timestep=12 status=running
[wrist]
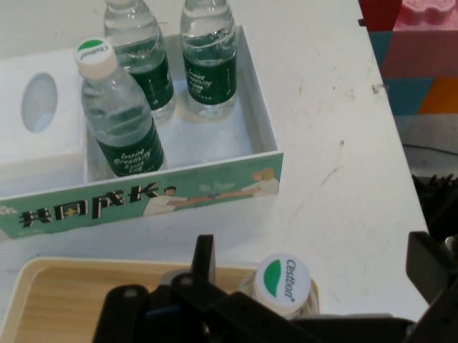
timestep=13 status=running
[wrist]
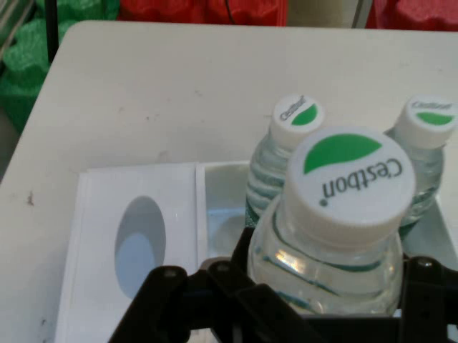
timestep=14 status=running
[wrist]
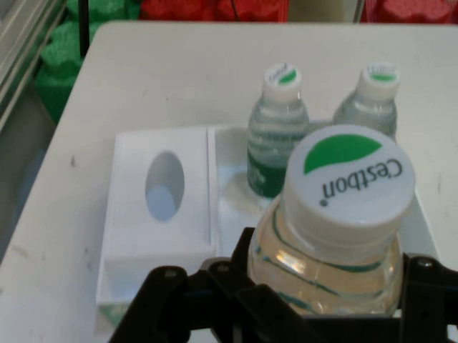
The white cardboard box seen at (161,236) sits 39.9 centimeters from the camera.
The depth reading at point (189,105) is 60.9 centimeters.
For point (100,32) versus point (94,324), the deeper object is point (100,32).
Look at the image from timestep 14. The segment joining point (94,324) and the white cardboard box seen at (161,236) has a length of 12.1 centimeters.
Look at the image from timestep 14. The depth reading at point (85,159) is 56.0 centimeters.
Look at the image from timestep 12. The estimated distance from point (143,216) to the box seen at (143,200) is 3.4 centimeters.
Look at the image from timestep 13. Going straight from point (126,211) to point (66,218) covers 11.6 centimeters.
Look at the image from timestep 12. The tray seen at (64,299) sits 43.7 centimeters from the camera.
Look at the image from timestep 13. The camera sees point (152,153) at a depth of 49.0 centimeters.
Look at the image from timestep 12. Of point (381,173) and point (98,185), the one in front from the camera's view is point (98,185).
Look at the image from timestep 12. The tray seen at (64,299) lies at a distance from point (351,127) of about 37.9 centimeters.
